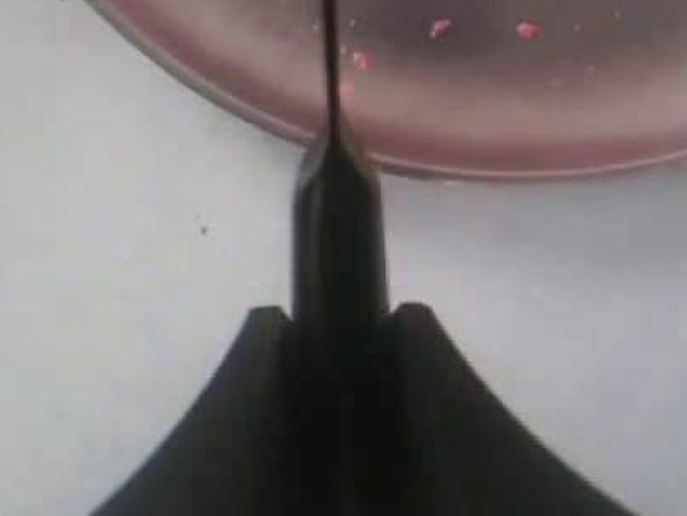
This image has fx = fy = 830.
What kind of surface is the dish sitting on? It's on a plain, whitish flat surface.
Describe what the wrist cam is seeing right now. A dark tool with a thin rod at its tip points up the middle of the frame, with dark gripper-like parts on either side of its base. The rod reaches over a round, pinkish dish that is cut off by the top of the view. The rest of the view is a mostly bare, pale surface.
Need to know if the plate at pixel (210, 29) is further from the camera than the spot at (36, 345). no
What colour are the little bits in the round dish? The clearest ones are bright pink.
